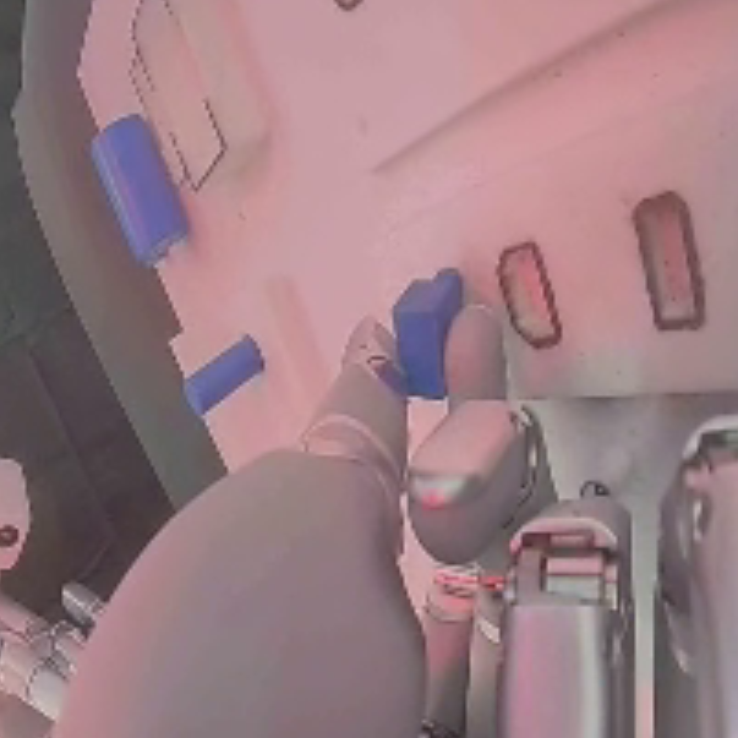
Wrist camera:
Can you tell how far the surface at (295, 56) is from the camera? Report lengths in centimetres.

Roughly 15.3 centimetres

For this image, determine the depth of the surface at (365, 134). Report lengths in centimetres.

Roughly 14.3 centimetres

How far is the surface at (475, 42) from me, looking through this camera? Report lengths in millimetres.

Roughly 108 millimetres

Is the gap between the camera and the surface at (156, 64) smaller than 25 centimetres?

Yes

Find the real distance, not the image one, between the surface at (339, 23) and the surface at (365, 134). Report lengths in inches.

Roughly 1.1 inches

